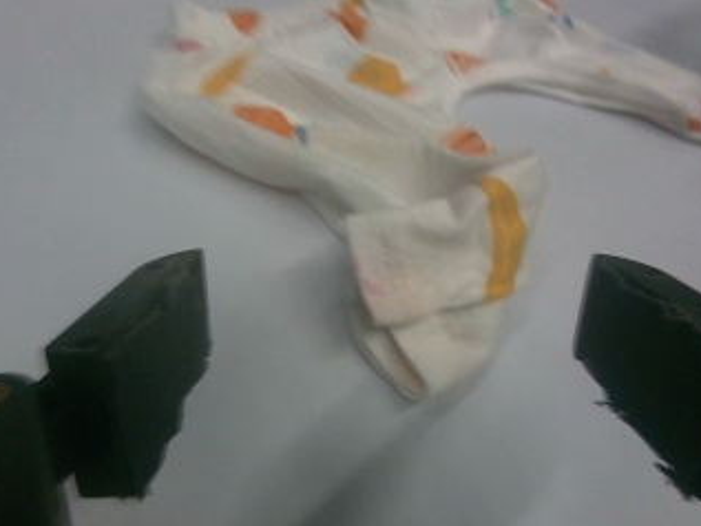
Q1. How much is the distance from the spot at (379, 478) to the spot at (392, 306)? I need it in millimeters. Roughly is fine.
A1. 48 millimetres.

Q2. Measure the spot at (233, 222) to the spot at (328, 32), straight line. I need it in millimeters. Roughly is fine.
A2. 123 millimetres.

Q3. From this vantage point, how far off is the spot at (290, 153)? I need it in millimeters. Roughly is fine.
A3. 190 millimetres.

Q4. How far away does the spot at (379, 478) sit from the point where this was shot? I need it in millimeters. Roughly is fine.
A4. 131 millimetres.

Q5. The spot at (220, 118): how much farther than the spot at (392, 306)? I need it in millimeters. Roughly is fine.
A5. 50 millimetres.

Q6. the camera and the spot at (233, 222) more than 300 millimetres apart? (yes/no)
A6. No.

